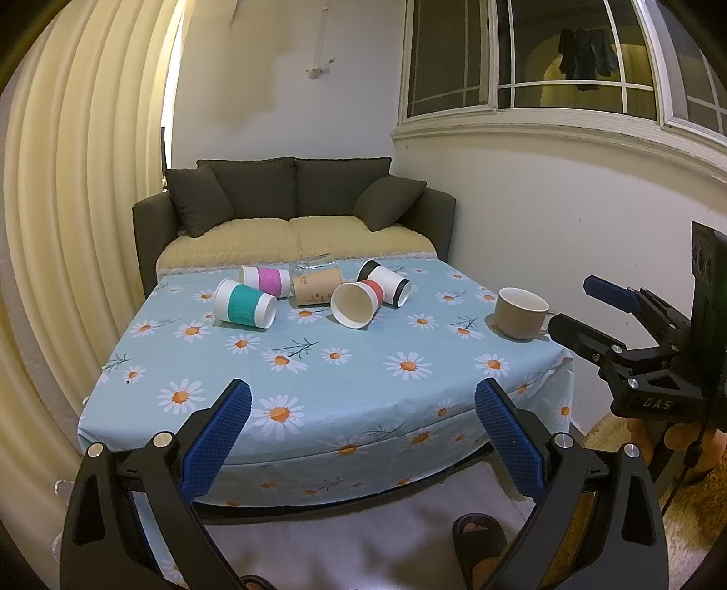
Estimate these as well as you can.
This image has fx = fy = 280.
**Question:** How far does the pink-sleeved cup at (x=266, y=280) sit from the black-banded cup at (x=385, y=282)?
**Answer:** 8.6 inches.

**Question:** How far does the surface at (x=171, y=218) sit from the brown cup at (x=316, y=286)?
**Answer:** 34.5 inches.

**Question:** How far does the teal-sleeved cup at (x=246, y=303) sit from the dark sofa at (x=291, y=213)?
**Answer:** 44.8 inches.

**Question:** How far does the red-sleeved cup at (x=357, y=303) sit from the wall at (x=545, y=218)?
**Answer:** 27.6 inches.

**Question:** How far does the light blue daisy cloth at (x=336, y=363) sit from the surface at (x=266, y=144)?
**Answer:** 57.8 inches.

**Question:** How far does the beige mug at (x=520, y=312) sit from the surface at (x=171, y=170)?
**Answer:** 49.0 inches.

